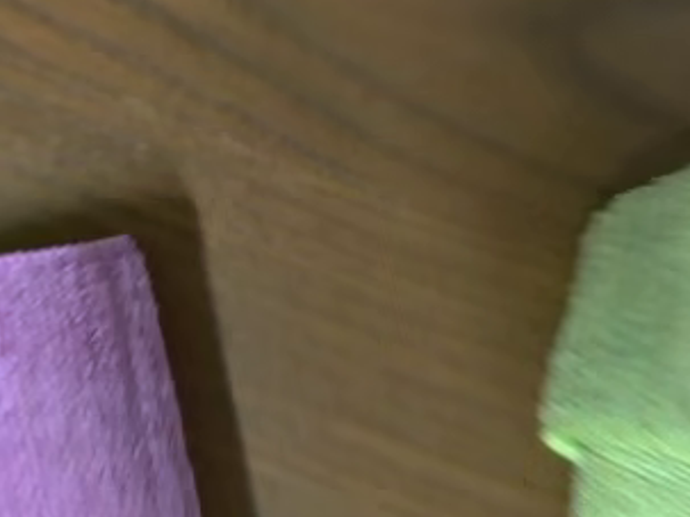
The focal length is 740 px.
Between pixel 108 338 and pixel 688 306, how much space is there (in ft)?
0.47

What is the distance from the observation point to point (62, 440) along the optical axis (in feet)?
0.59

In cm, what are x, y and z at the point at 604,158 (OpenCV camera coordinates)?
(6.8, -2.6, 21.3)

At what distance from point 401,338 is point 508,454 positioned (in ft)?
0.14

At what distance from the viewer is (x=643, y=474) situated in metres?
0.19

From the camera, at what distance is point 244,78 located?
7.93 inches

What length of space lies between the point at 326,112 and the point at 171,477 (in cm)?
10.6

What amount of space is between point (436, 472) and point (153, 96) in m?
0.13

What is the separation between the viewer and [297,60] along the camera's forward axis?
0.666ft

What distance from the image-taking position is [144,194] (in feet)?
0.65

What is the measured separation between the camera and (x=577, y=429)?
189mm

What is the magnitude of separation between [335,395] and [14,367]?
0.09 m

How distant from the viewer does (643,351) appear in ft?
0.62

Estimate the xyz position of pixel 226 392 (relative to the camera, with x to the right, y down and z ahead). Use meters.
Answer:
(-0.033, 0.037, 0.201)

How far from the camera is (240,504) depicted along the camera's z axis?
0.662ft

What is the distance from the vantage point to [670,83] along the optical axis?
0.705ft

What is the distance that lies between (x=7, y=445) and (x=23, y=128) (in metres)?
0.09

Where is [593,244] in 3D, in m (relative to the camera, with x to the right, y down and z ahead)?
(0.061, -0.003, 0.198)
